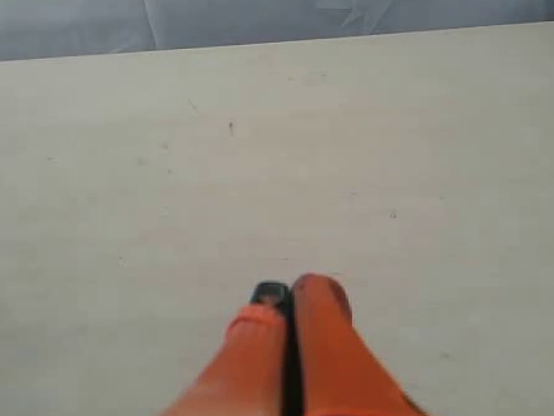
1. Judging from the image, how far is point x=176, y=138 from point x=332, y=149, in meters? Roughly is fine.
About 0.14 m.
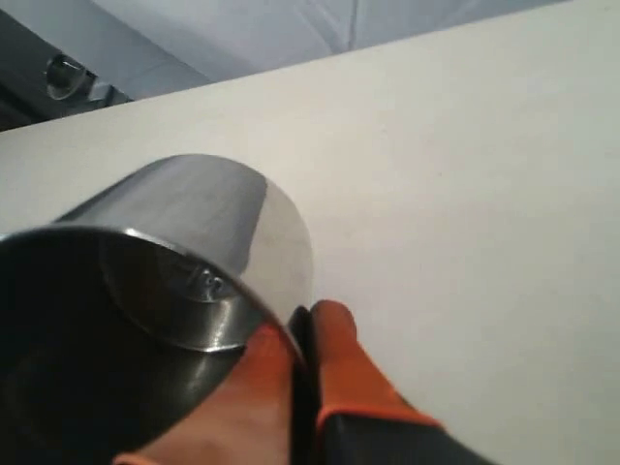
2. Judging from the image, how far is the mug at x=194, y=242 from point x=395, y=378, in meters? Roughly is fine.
About 0.23 m.
